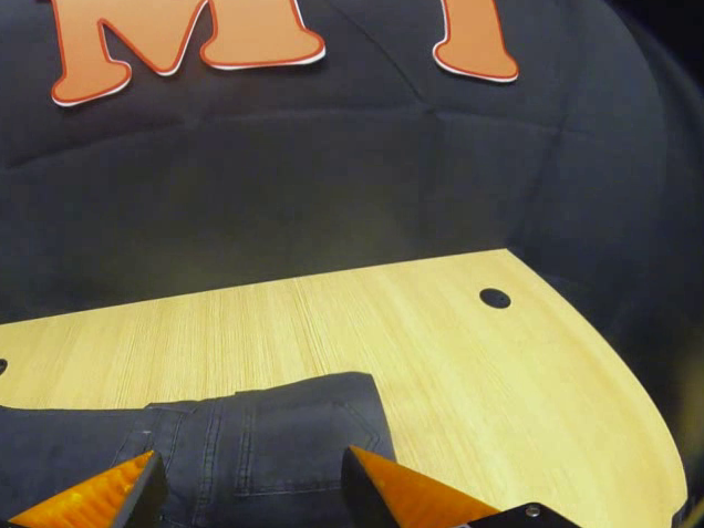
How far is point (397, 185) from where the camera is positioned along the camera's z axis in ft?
1.759

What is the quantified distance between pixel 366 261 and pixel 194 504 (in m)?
0.479

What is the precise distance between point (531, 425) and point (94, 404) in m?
0.477

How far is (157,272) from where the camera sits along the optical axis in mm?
475

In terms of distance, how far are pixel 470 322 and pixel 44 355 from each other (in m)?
0.596

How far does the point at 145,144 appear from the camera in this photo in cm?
37.2

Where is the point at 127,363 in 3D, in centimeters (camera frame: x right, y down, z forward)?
(-26.0, 13.2, 34.2)

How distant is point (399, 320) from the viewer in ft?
1.502

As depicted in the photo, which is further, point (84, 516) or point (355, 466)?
point (355, 466)

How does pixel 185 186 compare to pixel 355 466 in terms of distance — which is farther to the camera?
pixel 185 186

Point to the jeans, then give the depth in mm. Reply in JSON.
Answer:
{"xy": [241, 467], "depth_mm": 236}

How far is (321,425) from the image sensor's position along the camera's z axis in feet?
0.955

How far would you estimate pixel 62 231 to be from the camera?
0.383 meters

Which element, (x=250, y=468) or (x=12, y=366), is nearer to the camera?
(x=250, y=468)

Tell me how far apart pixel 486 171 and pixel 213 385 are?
1.794 ft

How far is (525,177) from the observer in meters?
0.582

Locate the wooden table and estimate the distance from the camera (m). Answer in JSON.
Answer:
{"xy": [528, 399], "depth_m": 0.345}

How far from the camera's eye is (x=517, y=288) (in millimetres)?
570

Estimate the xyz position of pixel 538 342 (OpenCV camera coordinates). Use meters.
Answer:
(0.272, 0.109, 0.443)
